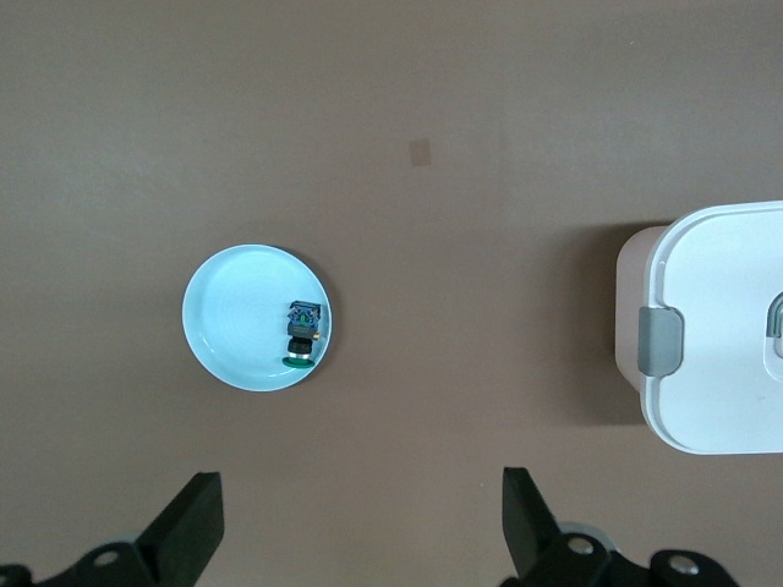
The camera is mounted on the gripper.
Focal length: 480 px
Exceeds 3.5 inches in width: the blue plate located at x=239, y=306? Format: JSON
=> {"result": true}
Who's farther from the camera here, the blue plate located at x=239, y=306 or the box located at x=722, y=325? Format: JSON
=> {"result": "blue plate"}
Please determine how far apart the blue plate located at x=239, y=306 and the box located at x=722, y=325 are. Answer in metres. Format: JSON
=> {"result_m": 0.519}
